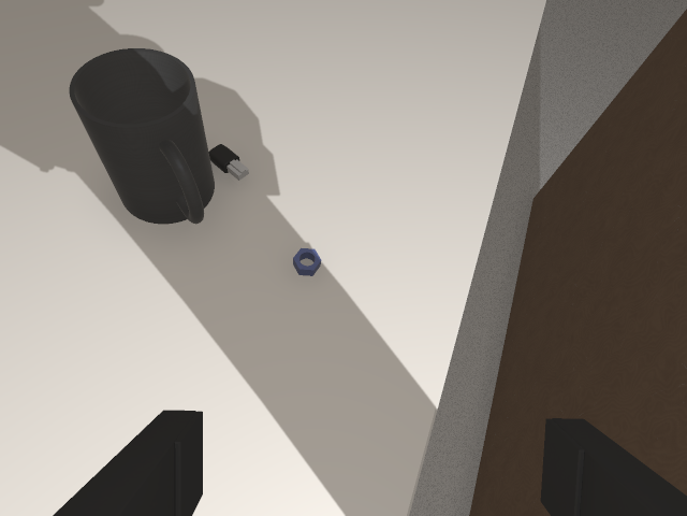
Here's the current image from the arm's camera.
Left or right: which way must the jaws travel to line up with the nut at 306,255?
Left, I think.
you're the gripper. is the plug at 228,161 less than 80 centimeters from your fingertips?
yes
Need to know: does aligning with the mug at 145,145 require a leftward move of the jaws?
yes
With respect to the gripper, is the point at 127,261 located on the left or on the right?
Left!
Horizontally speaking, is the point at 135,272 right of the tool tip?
no
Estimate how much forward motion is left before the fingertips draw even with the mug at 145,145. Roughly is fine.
18 centimeters more.
